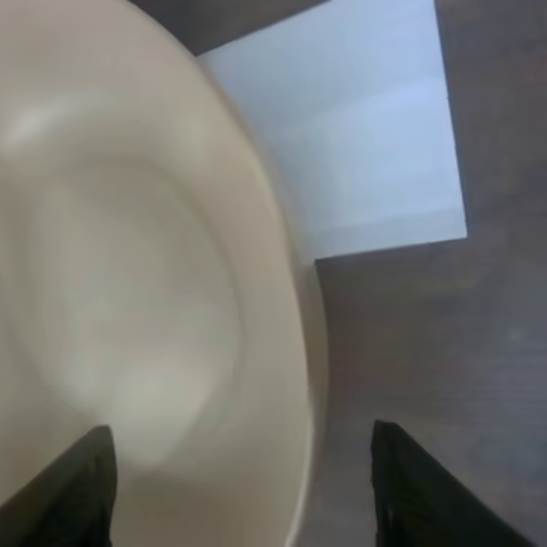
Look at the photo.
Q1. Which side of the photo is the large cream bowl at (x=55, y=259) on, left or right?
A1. left

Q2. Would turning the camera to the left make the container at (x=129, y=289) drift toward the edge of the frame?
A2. no

